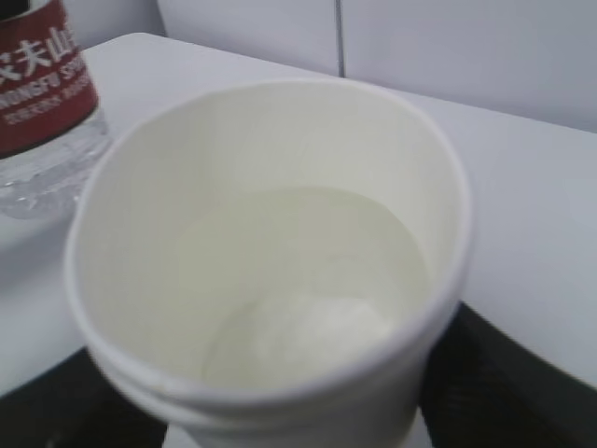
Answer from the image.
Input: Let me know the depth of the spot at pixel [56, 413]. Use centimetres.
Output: 6.6
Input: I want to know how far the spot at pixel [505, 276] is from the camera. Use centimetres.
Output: 21.4
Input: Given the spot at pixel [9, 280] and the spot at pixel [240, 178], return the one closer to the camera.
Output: spot at pixel [240, 178]
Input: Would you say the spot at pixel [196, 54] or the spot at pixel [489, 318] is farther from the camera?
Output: spot at pixel [196, 54]
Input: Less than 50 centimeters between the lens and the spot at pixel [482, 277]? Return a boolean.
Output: True
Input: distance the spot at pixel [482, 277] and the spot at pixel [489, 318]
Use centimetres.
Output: 2.4
